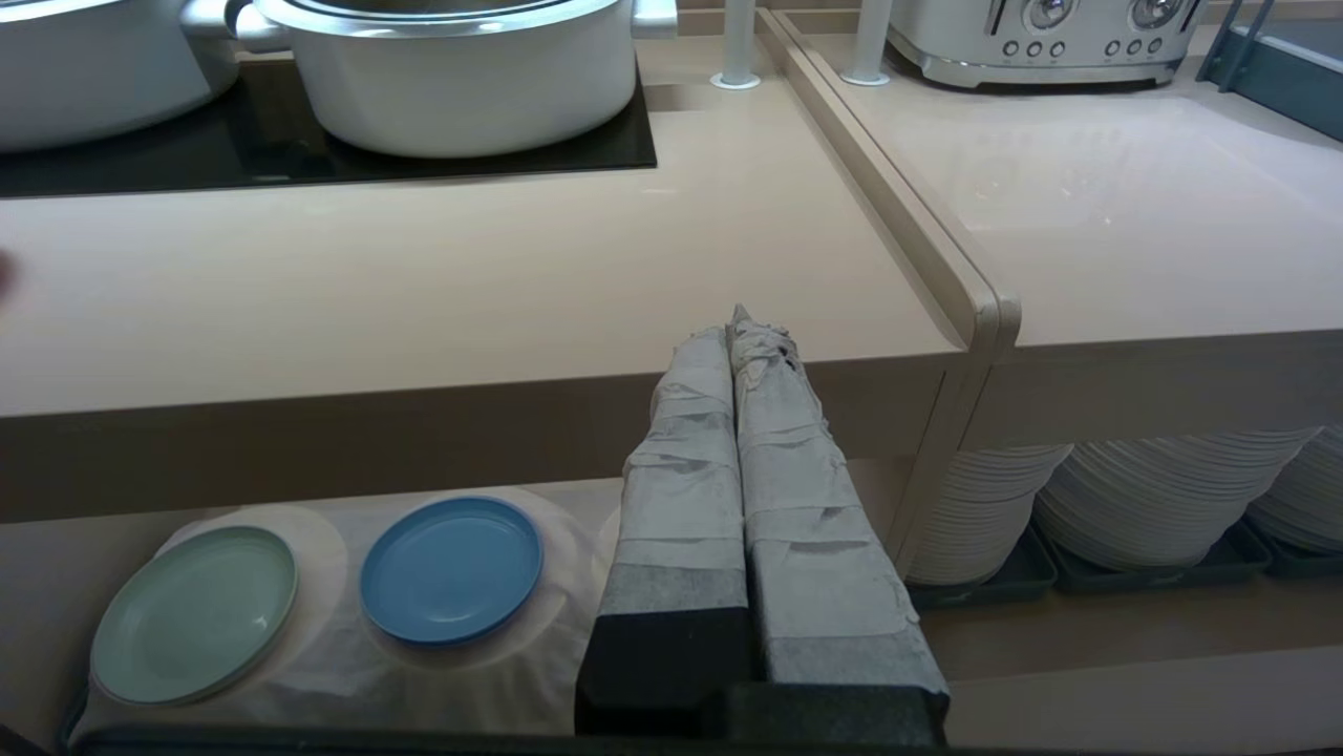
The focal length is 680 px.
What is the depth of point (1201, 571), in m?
0.780
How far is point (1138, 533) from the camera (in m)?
0.756
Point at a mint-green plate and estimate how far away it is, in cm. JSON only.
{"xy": [197, 612], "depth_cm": 70.7}
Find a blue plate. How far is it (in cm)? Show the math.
Pixel: (449, 575)
Opposite edges: (362, 570), (540, 570)
Size in the image = 540 − 362 = 178 px
Physical size ≈ 19.2 cm
Depth = focal length × physical size / size in the image = 680 × 19.2 / 178 = 73.3 cm
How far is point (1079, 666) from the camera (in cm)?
74.0
